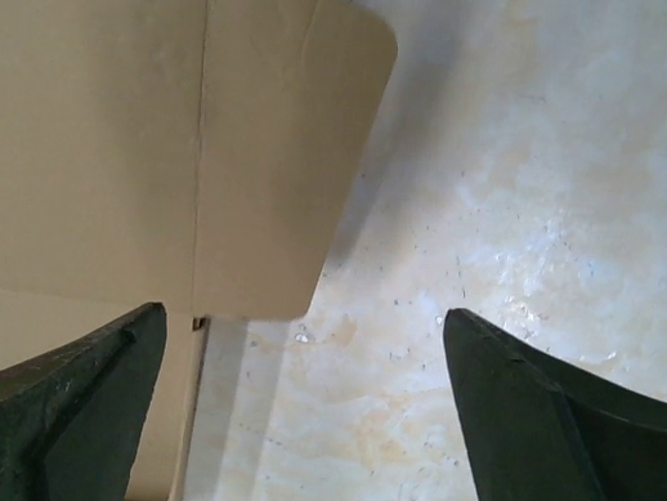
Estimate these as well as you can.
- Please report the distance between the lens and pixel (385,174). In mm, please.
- ~279 mm.
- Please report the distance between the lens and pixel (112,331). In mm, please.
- ~113 mm.
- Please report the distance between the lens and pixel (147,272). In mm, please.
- ~228 mm.
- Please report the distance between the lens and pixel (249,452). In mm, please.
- ~343 mm.
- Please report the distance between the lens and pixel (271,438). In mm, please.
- ~336 mm.
